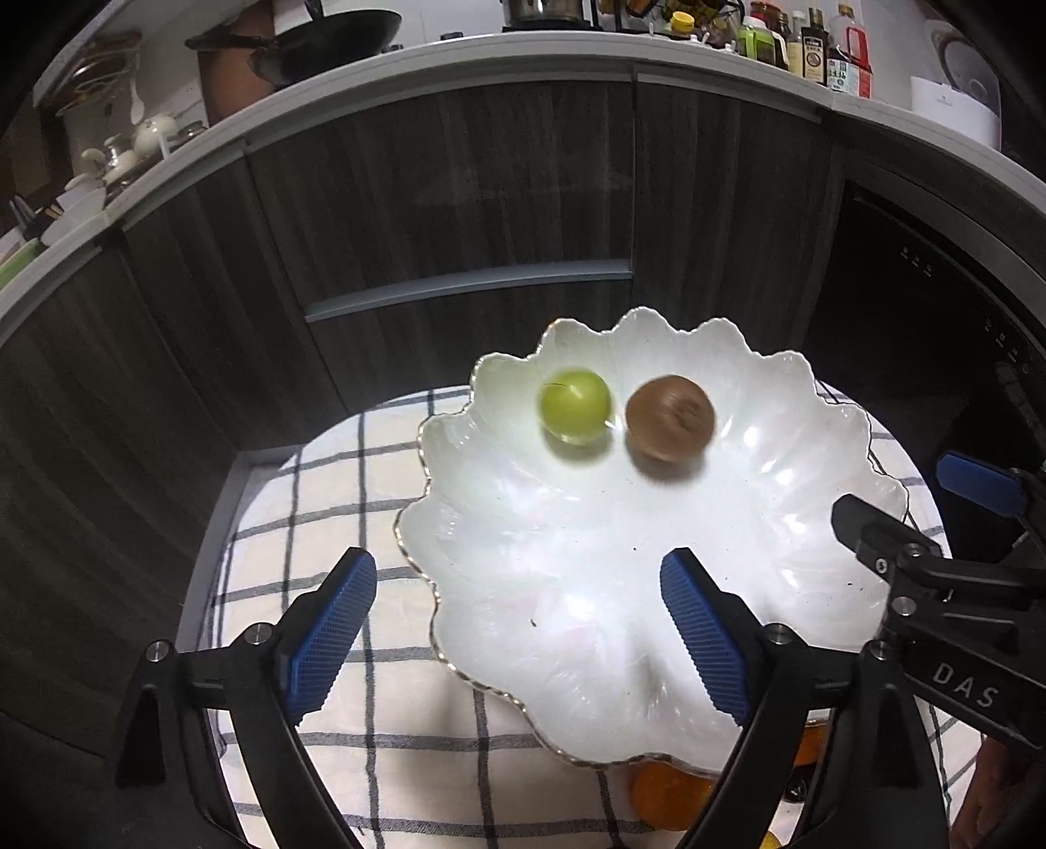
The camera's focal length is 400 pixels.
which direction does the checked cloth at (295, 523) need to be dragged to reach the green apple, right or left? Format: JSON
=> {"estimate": "right"}
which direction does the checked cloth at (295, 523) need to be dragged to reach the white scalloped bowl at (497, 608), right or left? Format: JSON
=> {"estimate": "right"}
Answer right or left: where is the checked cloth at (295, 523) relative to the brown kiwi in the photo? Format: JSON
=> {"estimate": "left"}
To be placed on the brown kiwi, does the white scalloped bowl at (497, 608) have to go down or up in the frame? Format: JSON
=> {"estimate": "up"}
